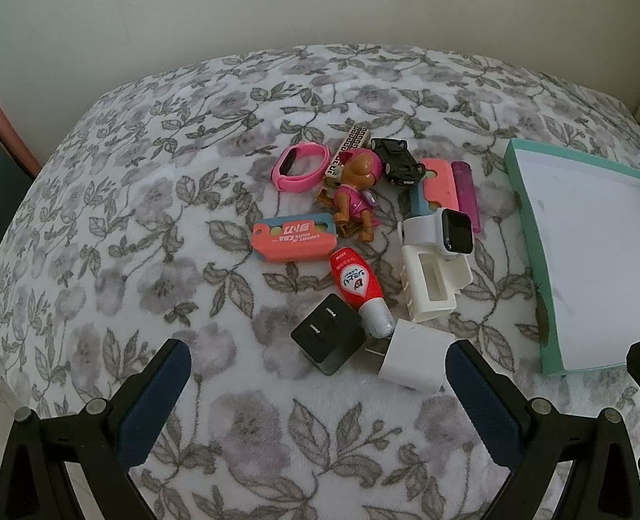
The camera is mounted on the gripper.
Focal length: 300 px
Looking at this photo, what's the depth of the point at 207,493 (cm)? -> Depth: 17.0 cm.
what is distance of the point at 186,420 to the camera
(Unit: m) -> Estimated at 0.201 m.
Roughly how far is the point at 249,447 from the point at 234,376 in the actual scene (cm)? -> Estimated: 5.7 cm.
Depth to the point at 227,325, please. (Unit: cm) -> Roughly 23.7 cm.
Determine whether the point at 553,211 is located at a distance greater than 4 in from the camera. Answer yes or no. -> yes
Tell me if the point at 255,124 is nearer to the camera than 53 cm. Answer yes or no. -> yes
